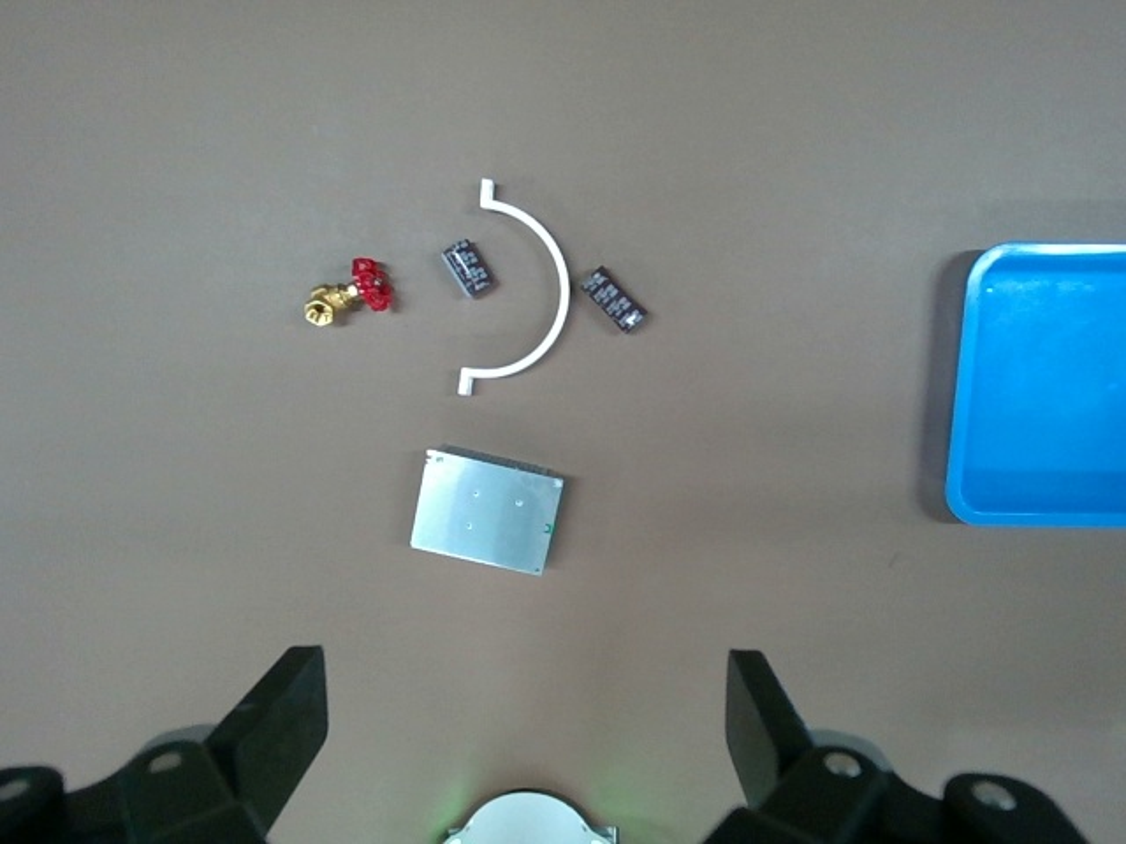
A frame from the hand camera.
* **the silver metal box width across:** 5.1 inches
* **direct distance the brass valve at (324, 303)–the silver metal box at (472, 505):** 9.1 inches
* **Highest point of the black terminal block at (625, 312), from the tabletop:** 1.0 inches
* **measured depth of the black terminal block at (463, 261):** 24.5 inches
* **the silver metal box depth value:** 25.4 inches
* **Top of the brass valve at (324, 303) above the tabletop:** 1.3 inches
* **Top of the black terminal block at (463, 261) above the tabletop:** 1.0 inches
